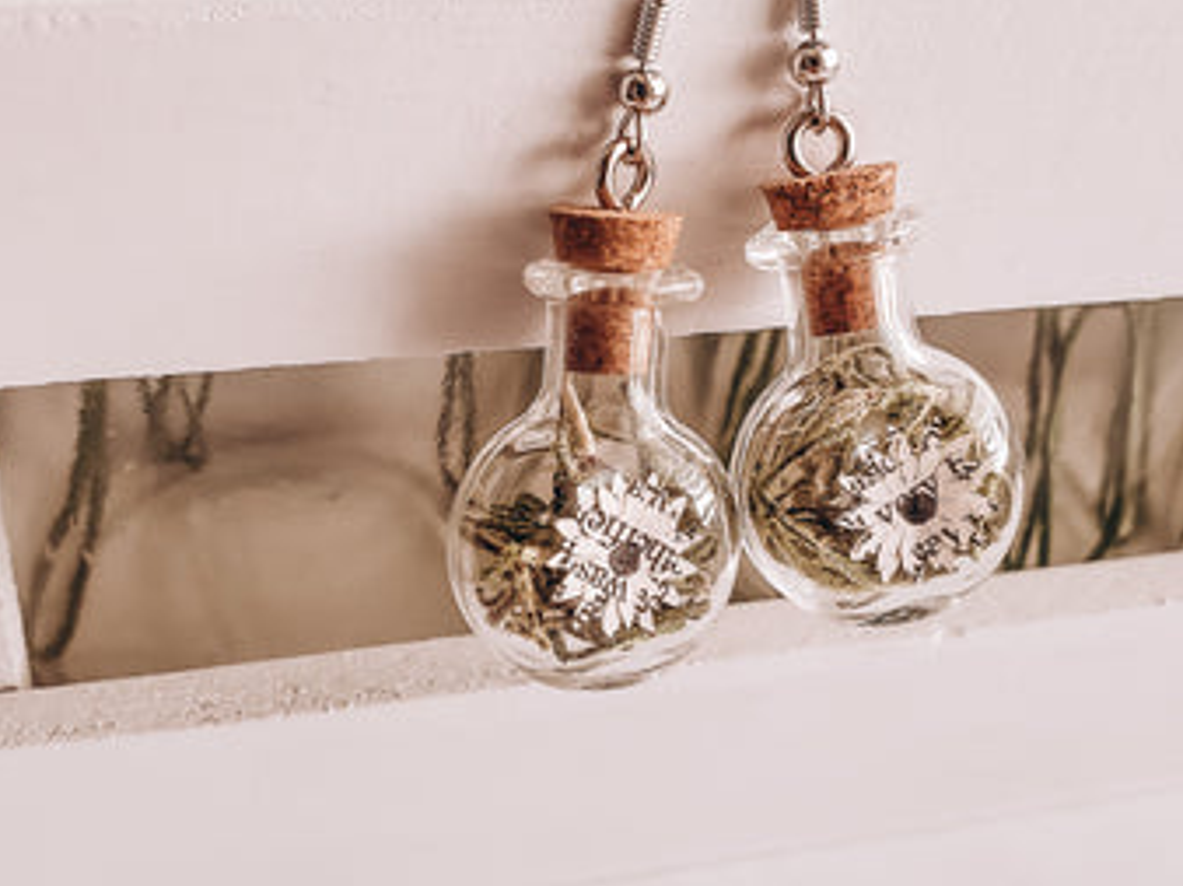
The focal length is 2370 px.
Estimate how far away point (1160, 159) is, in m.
0.163
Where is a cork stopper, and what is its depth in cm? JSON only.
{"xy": [610, 306], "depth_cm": 14.9}
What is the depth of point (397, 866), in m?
0.178
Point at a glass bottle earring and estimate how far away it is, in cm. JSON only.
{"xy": [603, 428], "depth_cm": 15.2}
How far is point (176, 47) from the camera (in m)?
0.143
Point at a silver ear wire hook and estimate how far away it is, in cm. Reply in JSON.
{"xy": [649, 47], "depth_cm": 14.7}
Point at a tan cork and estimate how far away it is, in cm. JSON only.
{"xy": [841, 260], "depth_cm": 15.1}
